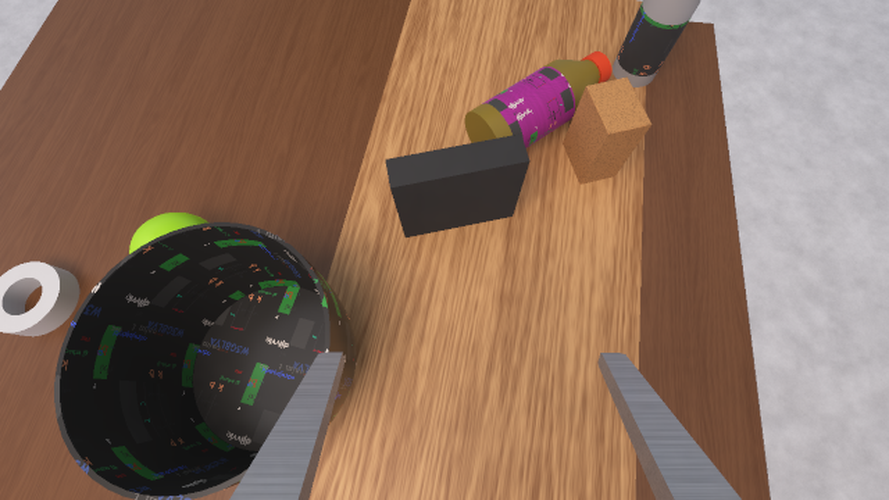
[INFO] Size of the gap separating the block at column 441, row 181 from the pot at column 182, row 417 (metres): 0.07 m
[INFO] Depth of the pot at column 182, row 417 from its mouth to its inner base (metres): 0.11 m
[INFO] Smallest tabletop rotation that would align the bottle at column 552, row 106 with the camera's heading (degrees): 58°
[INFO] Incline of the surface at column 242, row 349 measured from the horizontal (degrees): 0°
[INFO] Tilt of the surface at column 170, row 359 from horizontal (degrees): 81°
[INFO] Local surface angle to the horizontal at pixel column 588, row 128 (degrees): 90°
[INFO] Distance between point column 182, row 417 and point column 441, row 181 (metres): 0.26 m
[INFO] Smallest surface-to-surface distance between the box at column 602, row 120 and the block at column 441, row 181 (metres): 0.07 m
